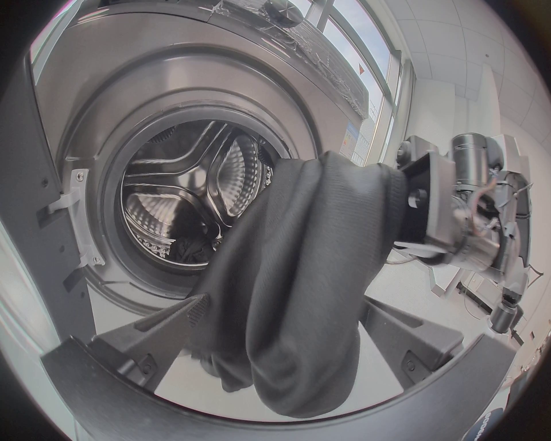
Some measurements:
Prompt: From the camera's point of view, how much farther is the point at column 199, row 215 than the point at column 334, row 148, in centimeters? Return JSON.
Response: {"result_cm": 19.3}

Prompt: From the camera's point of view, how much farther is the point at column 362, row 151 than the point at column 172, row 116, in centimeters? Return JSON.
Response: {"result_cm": 142.2}

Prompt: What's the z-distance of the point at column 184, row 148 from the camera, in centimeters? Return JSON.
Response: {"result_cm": 35.8}

